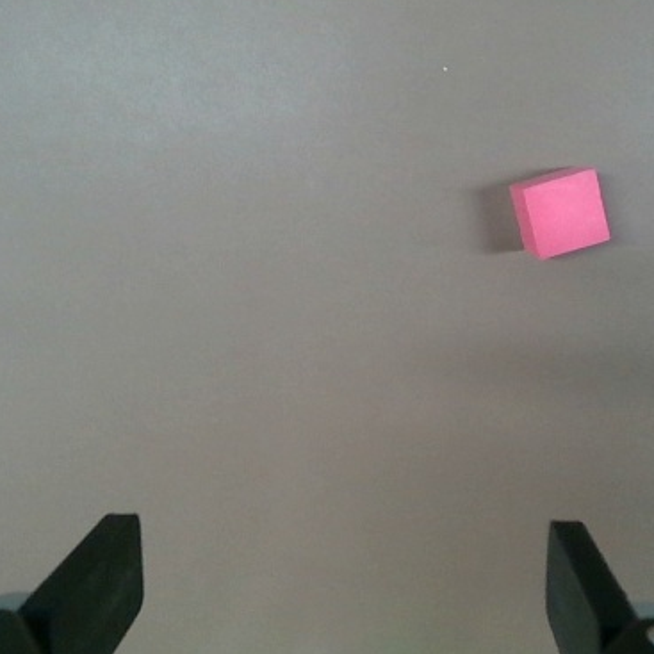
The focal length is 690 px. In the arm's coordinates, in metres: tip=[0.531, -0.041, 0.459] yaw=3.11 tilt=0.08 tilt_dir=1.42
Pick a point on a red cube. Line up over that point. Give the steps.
Red cube: pixel (558, 211)
Where the gripper would land: (382, 281)
Gap right in the image ≈ 0.144 m
Gap up in the image ≈ 0.063 m
Image right, in the arm's axes = (cos(yaw), sin(yaw)) = (cos(3.11), sin(3.11)) = (-1.000, 0.032)
Image up, in the arm's axes = (-sin(yaw), cos(yaw)) = (-0.032, -1.000)
Move = gap right × image right + gap up × image up = 0.144 × (-1.000, 0.032) + 0.063 × (-0.032, -1.000) = (-0.146, -0.058) m
Goal = tip + move = (0.531, -0.041) + (-0.146, -0.058) = (0.385, -0.099) m
Length of the move = √((-0.146)² + (-0.058)²) = 0.157 m
Lined up to begin with (within 0.02 m)? 0.157 ≥ 0.02, so no
